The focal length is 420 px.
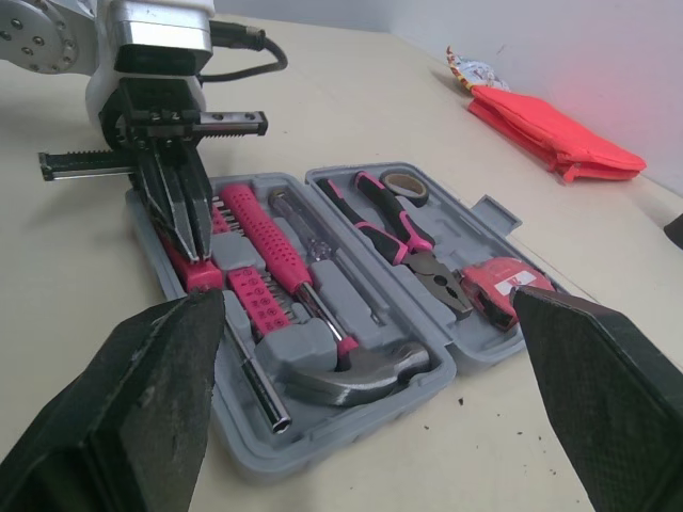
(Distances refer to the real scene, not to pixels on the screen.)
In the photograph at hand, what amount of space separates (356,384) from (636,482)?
139 millimetres

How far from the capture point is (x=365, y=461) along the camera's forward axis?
177mm

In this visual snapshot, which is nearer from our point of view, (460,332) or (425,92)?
(460,332)

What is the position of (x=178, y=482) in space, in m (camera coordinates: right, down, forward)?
(-0.026, 0.036, 0.068)

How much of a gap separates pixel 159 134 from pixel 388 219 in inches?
6.52

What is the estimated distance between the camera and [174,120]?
217mm

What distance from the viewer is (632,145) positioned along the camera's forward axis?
632mm

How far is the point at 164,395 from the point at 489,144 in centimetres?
55.1

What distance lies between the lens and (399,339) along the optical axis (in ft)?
0.73

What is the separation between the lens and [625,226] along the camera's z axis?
454 millimetres

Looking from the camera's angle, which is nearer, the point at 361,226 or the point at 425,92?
the point at 361,226

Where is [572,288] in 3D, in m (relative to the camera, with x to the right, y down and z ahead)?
(0.187, 0.021, 0.333)

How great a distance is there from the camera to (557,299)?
84mm

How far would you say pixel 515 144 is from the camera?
22.43 inches

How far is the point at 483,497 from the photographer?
7.09 inches

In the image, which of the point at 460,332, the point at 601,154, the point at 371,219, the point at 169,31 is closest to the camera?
the point at 169,31

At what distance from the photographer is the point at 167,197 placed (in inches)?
8.57

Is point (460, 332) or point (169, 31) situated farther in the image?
point (460, 332)

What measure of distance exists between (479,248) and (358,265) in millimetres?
114

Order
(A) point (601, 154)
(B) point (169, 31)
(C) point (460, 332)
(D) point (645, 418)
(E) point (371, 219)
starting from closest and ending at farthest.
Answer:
(D) point (645, 418)
(B) point (169, 31)
(C) point (460, 332)
(E) point (371, 219)
(A) point (601, 154)

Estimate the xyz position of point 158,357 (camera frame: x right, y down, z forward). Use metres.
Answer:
(-0.028, 0.015, 0.064)

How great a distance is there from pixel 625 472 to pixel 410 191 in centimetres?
30.0

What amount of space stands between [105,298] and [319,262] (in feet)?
0.38
